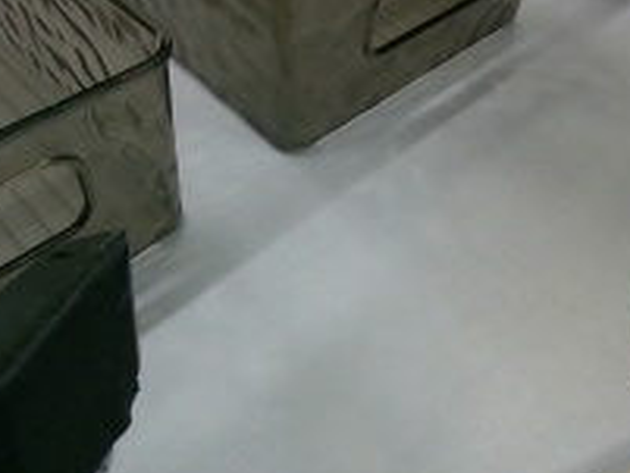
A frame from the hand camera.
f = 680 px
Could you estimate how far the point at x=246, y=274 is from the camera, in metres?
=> 0.228 metres.
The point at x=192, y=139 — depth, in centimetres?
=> 26.3 centimetres.
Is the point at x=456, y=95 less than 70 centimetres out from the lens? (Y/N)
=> Y.
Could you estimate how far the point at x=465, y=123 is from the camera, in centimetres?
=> 27.9 centimetres.
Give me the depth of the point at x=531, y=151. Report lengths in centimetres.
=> 27.1 centimetres.
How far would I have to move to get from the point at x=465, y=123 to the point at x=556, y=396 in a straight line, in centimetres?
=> 12.0 centimetres.
